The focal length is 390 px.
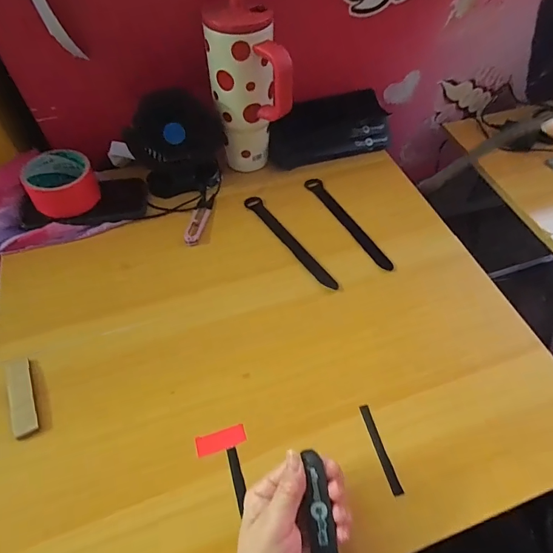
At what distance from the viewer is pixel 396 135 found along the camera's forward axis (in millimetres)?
799

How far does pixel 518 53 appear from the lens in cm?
69.9

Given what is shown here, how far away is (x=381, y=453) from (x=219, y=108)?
0.468 metres

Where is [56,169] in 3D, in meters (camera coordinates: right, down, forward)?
(-0.312, -0.152, 0.546)

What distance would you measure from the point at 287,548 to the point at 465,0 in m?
0.744

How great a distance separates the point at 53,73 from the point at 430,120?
661 millimetres

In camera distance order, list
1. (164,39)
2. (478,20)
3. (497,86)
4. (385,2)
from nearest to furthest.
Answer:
(164,39) < (385,2) < (478,20) < (497,86)

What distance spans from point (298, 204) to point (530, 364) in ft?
1.165

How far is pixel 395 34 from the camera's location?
60.0cm

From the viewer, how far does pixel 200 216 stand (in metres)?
0.550

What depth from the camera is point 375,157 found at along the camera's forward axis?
646 mm

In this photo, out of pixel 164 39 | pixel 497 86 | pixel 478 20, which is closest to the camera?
pixel 164 39

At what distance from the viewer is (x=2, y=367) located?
41.9 cm

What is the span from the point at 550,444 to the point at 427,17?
60.4cm

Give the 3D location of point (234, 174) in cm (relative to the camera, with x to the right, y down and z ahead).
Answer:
(-6.7, -16.2, 60.9)

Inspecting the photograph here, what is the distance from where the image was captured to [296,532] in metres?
0.290

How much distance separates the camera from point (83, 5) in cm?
44.4

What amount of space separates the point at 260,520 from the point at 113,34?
1.819ft

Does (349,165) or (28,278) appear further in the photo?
(349,165)

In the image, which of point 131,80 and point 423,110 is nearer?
point 131,80

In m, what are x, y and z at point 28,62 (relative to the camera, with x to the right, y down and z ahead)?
(-0.322, -0.278, 0.501)

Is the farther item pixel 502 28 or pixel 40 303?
pixel 502 28

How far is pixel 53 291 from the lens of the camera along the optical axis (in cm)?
47.7
